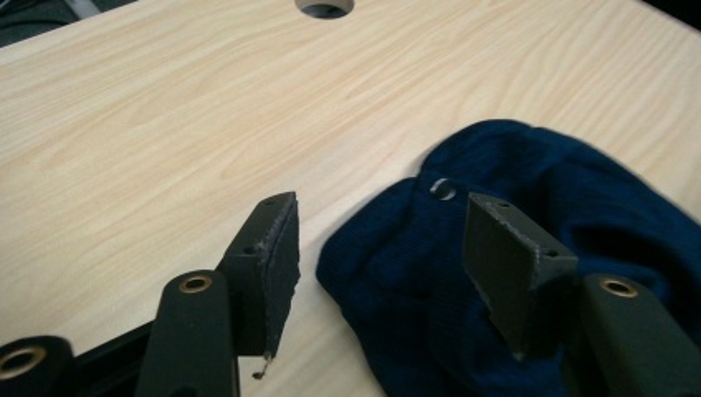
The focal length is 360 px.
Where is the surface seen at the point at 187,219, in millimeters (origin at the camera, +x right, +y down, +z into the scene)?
(-88, 11, 193)

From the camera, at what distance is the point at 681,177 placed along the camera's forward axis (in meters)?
0.238

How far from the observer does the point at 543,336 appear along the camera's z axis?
0.071 metres

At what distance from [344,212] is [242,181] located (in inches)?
2.45

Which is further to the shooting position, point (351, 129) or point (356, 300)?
point (351, 129)

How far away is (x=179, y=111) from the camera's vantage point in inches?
9.01

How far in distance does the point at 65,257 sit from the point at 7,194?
5.4 cm

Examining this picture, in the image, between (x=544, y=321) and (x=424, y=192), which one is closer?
(x=544, y=321)

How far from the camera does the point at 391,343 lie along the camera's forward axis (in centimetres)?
16.7

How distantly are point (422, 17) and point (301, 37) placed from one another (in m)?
0.104

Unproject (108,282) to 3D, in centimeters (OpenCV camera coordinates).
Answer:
(-11.8, 4.1, 17.4)

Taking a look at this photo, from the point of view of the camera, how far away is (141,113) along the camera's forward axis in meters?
0.226

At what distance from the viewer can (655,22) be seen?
12.73 inches

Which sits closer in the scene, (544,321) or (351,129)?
(544,321)

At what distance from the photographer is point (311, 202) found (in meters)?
0.205

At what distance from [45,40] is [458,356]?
0.328 m

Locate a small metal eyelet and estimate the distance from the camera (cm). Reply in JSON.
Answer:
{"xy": [443, 191], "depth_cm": 20.0}

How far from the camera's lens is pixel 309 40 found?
0.273 metres
